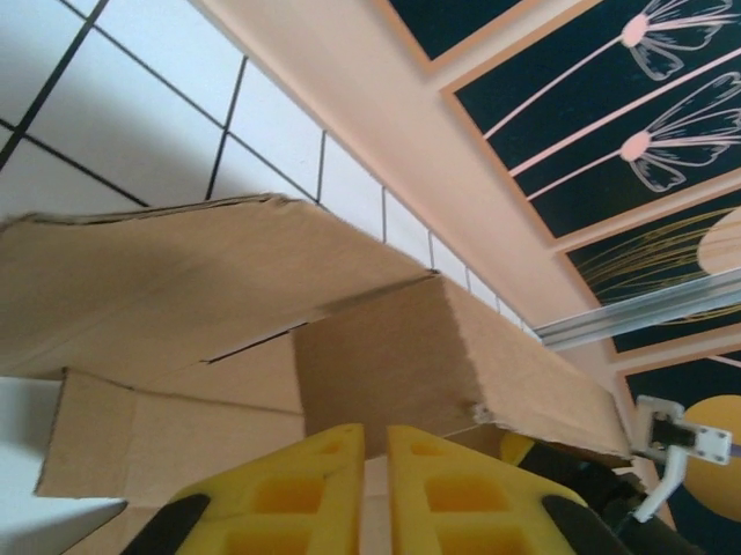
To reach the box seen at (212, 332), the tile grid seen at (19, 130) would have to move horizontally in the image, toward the right.
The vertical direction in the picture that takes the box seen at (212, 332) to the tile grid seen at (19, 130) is up.
